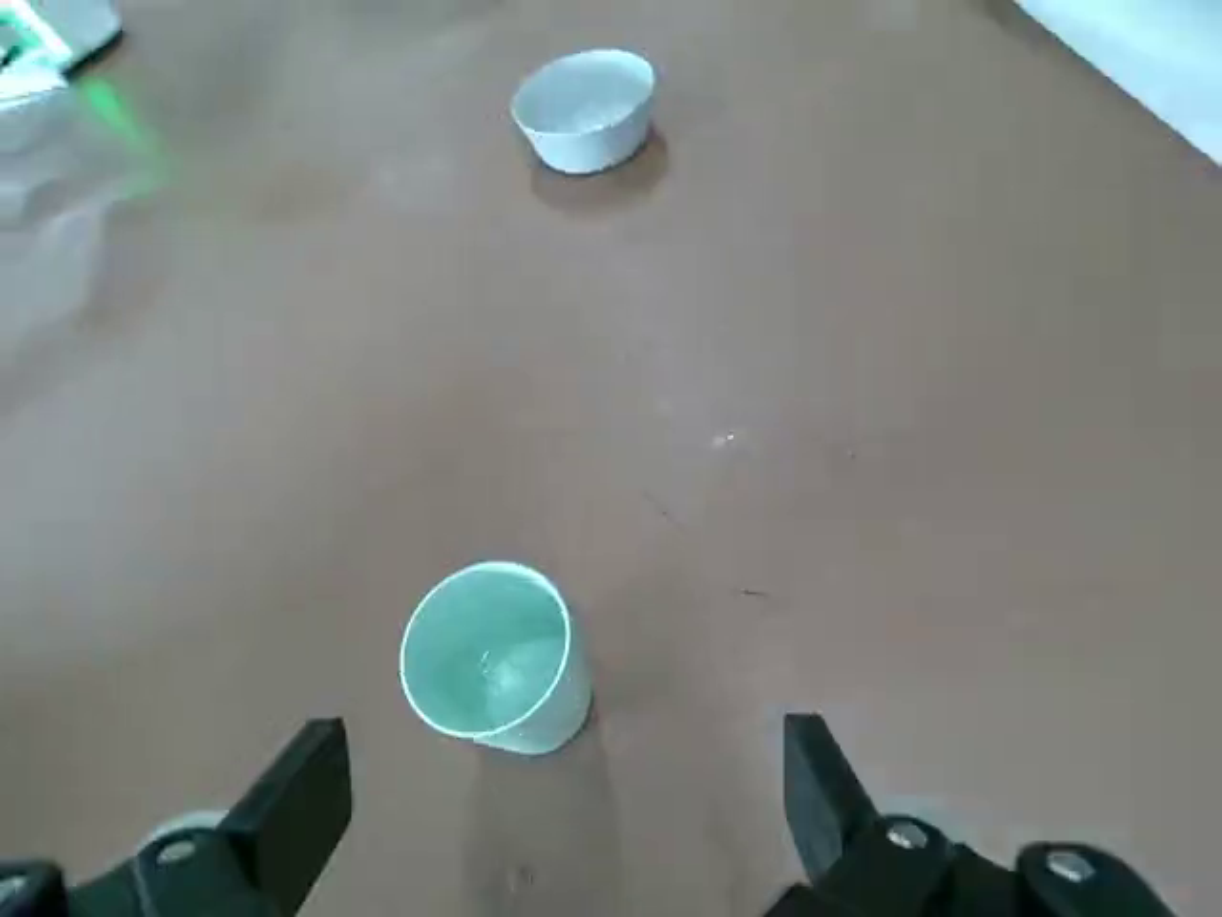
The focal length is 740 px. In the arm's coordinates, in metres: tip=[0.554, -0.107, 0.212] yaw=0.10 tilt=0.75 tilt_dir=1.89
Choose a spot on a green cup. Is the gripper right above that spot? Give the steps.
Green cup: pixel (489, 656)
Going straight down, the gripper lands at: (690, 854)
Gap right in the image ≈ -0.094 m
Gap up in the image ≈ 0.090 m
Image right, in the arm's axes = (cos(yaw), sin(yaw)) = (cos(0.10), sin(0.10)) = (0.995, 0.100)
Image up, in the arm's axes = (-sin(yaw), cos(yaw)) = (-0.100, 0.995)
Move = gap right · image right + gap up · image up = -0.094 · (0.995, 0.100) + 0.090 · (-0.100, 0.995) = (-0.103, 0.080) m
New position = tip + move = (0.554, -0.107) + (-0.103, 0.080) = (0.451, -0.027) m
Distance to move = √((-0.103)² + 0.080²) = 0.130 m
Lined up (within 0.02 m)? 0.130 ≥ 0.02, so no
